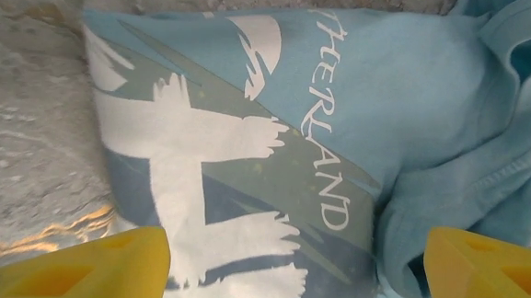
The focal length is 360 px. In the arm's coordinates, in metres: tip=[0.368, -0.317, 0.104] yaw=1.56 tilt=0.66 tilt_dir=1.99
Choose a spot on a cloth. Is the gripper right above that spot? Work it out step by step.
Cloth: at (296, 143)
Going straight down, the gripper lands at: (214, 182)
Gap right in the picture ≈ 0.041 m
Gap up in the picture ≈ 0.007 m
Picture right, in the arm's axes = (cos(yaw), sin(yaw)) = (cos(1.56), sin(1.56)) = (0.011, 1.000)
Picture up, in the arm's axes = (-sin(yaw), cos(yaw)) = (-1.000, 0.011)
Move = gap right × picture right + gap up × picture up = 0.041 × (0.011, 1.000) + 0.007 × (-1.000, 0.011) = (-0.007, 0.041) m
New position = tip + move = (0.368, -0.317) + (-0.007, 0.041) = (0.361, -0.276) m
Distance to move = √((-0.007)² + 0.041²) = 0.042 m
Lined up (within 0.02 m)? 0.042 ≥ 0.02, so no
